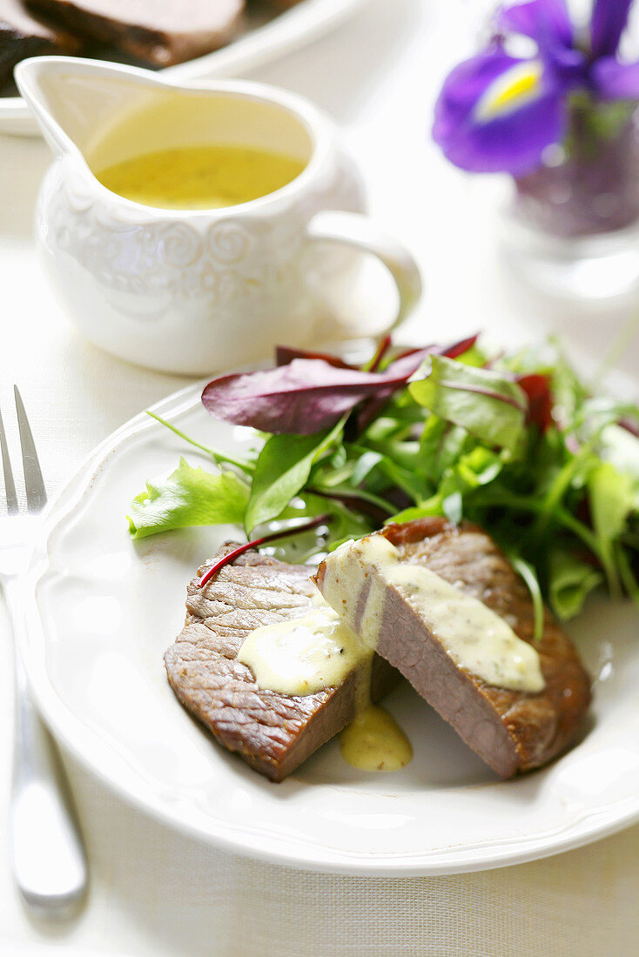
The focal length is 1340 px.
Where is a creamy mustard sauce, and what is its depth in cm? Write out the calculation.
Pixel: (433, 608)
Opposite edges: (327, 558), (544, 682)
Apparent size = √((544 − 327)² + (682 − 558)²) = 250 px
Actual size ≈ 7.5 cm
Distance from the camera = focal length × actual size / apparent size = 1340 × 7.5 / 250 = 40.2 cm
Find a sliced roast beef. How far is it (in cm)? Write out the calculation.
Pixel: (452, 685)
Opposite edges: (383, 529), (558, 753)
Apparent size = √((558 − 383)² + (753 − 529)²) = 284 px
Actual size ≈ 8.5 cm
Distance from the camera = focal length × actual size / apparent size = 1340 × 8.5 / 284 = 40.1 cm
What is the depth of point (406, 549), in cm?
41.5
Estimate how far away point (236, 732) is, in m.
0.373
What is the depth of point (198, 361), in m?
0.460
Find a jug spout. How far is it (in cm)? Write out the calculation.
Pixel: (77, 97)
Opposite edges: (26, 101), (148, 91)
Apparent size = √((148 − 26)² + (101 − 91)²) = 122 px
Actual size ≈ 4.1 cm
Distance from the camera = focal length × actual size / apparent size = 1340 × 4.1 / 122 = 45.0 cm
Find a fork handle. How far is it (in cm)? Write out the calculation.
Pixel: (39, 800)
Opposite edges: (10, 582), (57, 909)
Apparent size = √((57 − 10)² + (909 − 582)²) = 330 px
Actual size ≈ 9.2 cm
Distance from the camera = focal length × actual size / apparent size = 1340 × 9.2 / 330 = 37.4 cm
